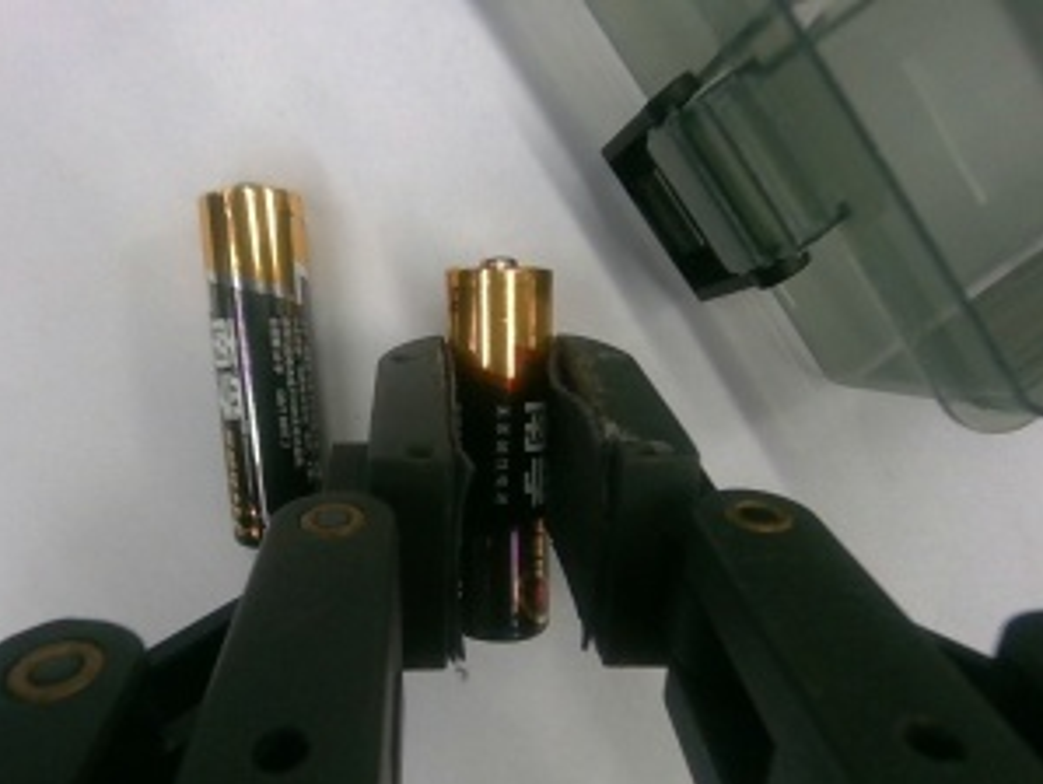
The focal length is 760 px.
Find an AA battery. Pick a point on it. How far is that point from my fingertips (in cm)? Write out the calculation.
Where the fingertips would meet: pixel (503, 464), depth ≈ 11.2 cm
AA battery: pixel (250, 215), depth ≈ 10.0 cm
Forward = object depth − fingertip depth = 10.0 − 11.2 = -1.2 cm
Right of the fingertips ≈ -3.4 cm
Down from the fingertips ≈ -3.3 cm
Straight-line distance = √(forward² + right² + down²) = √((-1.2)² + (-3.4)² + (-3.3)²) = 4.9 cm
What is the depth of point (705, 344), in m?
0.116
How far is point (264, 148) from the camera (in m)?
0.111
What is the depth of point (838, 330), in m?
0.100
